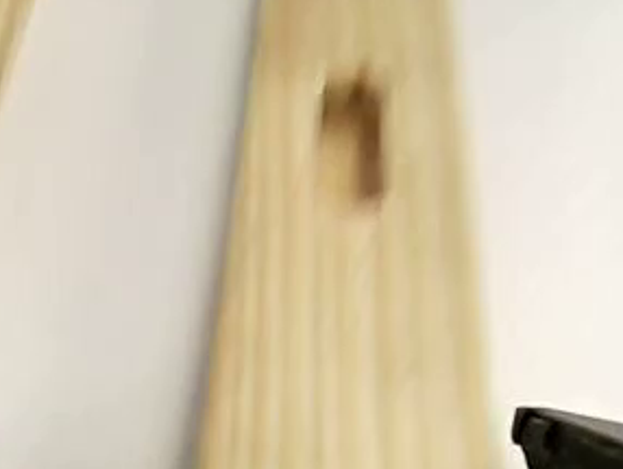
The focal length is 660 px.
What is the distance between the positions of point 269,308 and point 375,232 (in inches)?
0.83

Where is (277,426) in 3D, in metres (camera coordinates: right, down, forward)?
(-0.005, 0.026, 0.087)

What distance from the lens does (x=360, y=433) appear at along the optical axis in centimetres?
8.6

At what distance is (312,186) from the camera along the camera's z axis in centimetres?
11.3

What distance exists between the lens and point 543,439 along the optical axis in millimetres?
93

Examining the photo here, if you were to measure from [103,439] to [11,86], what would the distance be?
3.82 inches

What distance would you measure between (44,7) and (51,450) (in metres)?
0.123

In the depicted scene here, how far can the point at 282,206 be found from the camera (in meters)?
0.111

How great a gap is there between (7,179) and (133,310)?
4.7cm

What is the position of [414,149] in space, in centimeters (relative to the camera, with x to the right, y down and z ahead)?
(1.7, -1.4, 11.8)

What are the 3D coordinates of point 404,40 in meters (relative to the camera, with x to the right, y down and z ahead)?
(0.017, -0.036, 0.136)

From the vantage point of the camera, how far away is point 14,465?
10.5 cm

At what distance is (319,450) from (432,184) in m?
0.051

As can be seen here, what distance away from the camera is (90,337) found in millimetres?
121

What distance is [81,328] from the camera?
0.122 metres

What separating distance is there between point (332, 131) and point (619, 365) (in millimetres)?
67

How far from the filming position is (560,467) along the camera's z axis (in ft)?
0.288

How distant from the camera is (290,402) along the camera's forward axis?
0.089 m
